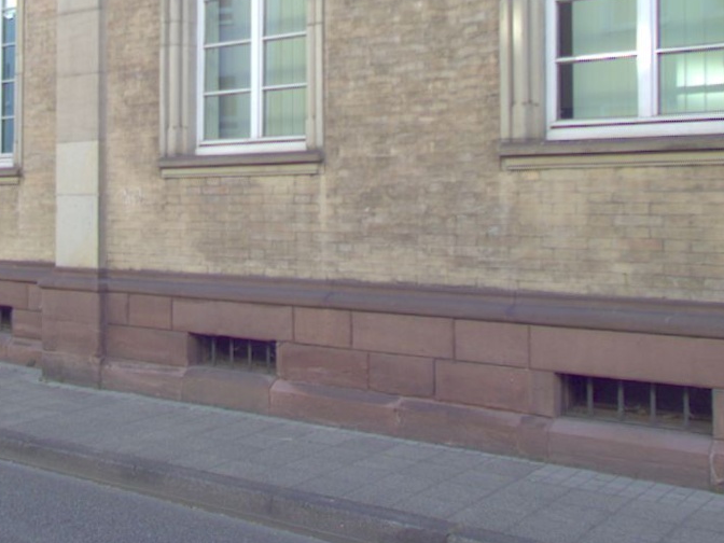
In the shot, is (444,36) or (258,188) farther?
(258,188)

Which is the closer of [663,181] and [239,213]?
[663,181]

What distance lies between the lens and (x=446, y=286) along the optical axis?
274 inches

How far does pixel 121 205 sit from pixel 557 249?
3.63 metres

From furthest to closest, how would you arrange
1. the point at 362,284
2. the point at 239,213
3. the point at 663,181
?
the point at 239,213 > the point at 362,284 > the point at 663,181

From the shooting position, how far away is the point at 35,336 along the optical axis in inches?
375

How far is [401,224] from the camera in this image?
23.3ft

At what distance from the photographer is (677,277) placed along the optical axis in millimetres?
6226

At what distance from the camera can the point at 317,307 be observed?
7386 millimetres

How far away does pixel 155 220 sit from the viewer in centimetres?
832

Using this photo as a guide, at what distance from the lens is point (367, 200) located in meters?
7.22

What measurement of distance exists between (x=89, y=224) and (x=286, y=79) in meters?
1.97

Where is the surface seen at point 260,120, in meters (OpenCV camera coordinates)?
(-0.75, -1.09, 7.95)

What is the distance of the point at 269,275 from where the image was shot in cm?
771

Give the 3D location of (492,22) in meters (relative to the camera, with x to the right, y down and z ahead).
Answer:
(0.78, -1.48, 6.71)

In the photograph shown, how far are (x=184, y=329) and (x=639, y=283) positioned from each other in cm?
331

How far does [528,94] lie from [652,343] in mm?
1547

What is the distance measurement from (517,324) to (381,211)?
45.9 inches

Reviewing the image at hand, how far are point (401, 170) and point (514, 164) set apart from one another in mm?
772

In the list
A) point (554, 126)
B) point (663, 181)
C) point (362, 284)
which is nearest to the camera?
point (663, 181)

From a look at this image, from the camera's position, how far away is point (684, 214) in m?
6.21

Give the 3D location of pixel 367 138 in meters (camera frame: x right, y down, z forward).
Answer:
(0.03, -0.86, 7.21)

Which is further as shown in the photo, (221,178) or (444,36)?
(221,178)
